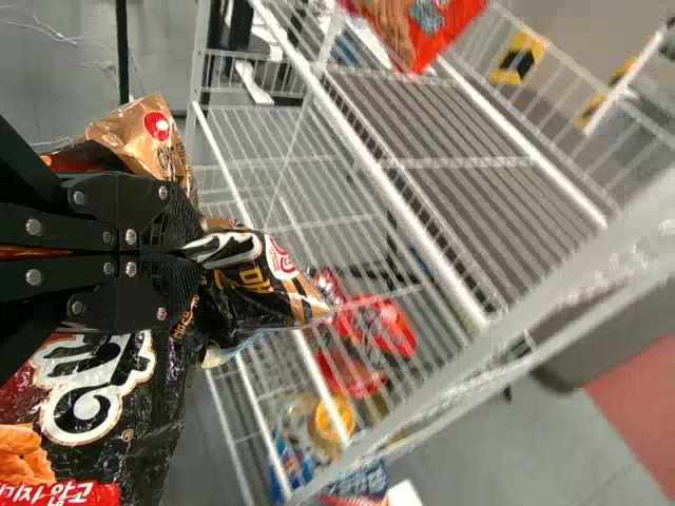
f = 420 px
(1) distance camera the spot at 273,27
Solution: 48.6 centimeters
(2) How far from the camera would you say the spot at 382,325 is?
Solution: 68.9 centimeters
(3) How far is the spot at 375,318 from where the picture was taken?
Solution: 69.5 centimeters
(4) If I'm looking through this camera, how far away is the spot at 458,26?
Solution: 51.8 centimeters
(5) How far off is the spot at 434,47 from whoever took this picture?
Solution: 52.9 centimeters
